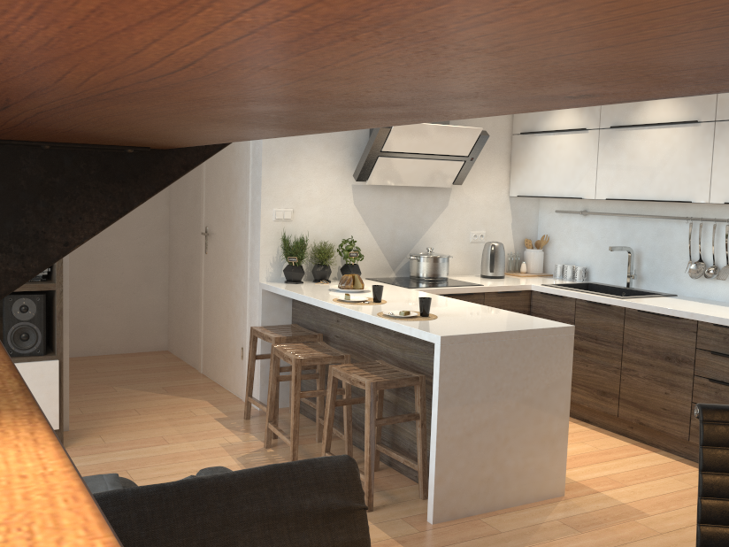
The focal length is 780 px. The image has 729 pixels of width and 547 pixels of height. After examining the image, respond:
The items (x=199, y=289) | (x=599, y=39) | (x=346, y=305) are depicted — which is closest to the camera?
(x=599, y=39)

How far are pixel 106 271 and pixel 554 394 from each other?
4.17 metres

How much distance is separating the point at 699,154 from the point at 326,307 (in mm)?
2381

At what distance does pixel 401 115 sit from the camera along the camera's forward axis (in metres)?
0.45

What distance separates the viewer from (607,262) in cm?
572

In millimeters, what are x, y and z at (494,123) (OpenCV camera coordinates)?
(978, -1135, 5967)

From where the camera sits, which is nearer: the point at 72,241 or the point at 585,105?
the point at 585,105

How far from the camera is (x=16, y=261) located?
910mm

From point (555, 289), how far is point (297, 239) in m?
1.76

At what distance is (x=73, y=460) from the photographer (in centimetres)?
410

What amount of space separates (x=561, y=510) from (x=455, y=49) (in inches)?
150

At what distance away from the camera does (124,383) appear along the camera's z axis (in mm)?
5706

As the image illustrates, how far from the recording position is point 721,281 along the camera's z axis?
16.3ft

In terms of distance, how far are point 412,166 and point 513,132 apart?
1089 millimetres

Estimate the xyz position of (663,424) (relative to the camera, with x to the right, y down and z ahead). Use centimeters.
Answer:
(173, 87, 465)

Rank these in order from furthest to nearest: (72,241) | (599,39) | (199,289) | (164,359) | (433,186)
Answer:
(164,359) → (199,289) → (433,186) → (72,241) → (599,39)

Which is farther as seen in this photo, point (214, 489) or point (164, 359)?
point (164, 359)

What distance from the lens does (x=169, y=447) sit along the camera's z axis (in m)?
4.37

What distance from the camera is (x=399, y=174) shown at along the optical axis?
542 centimetres

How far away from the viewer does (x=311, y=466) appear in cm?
140

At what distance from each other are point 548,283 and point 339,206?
1.59 meters

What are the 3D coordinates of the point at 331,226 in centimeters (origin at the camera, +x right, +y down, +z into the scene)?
(-23, -32, 534)

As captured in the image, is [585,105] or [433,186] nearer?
[585,105]
